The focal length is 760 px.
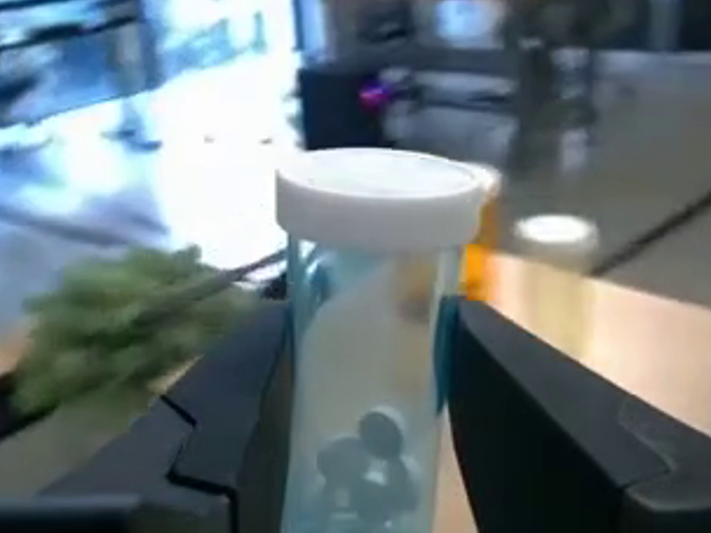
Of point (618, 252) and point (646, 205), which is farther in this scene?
point (646, 205)

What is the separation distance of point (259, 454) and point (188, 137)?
4.368 metres

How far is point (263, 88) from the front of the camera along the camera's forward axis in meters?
4.471

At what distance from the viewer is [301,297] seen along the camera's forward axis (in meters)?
0.102

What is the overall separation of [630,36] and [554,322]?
179.04 inches

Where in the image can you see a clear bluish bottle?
(360, 409)

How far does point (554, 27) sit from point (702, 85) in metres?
1.546

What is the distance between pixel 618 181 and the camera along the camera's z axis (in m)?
3.247

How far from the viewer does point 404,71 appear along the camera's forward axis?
375.8cm

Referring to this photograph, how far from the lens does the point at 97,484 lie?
61 millimetres

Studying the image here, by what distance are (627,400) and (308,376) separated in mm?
42

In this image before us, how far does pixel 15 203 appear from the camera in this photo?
356.7 cm

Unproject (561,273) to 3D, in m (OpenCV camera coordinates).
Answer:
(0.079, 0.002, 0.299)

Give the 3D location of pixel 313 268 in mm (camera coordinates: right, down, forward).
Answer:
(-6, 0, 99)

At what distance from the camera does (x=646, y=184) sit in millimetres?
3185

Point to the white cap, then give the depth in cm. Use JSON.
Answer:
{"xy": [383, 196], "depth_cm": 9.1}

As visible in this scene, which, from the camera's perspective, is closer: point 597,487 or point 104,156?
point 597,487

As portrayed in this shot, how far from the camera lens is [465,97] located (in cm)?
366.9

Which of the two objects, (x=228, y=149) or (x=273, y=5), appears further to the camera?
(x=273, y=5)
